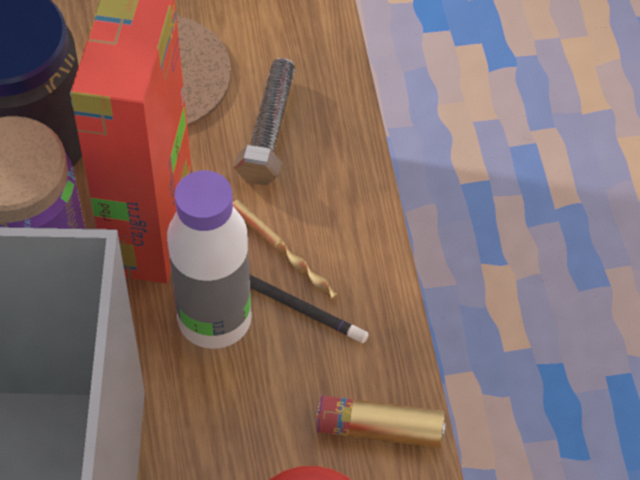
1. Please identify which of the bottle at pixel column 209, row 262 and the point at column 518, row 452 is nearest the camera.
bottle at pixel column 209, row 262
2. Please identify which of the pen at pixel column 308, row 309 and the point at column 499, row 425 is nearest the camera.
pen at pixel column 308, row 309
3. Please identify which of the box at pixel column 134, row 128 and the point at column 549, row 420 is nearest the camera.
box at pixel column 134, row 128
4. Depth estimate for the point at column 132, row 455, please. [cm] Number only.
91.7
5. Give the depth of the point at column 231, row 167 relative to the camera. [cm] Number only.
105.8
6. How far is it from the point at column 549, row 420 over to the bottle at pixel column 209, row 262 in cm? Number only.
81.7
7. Less than 47 centimetres between the lens and the point at column 194, row 110?
No.
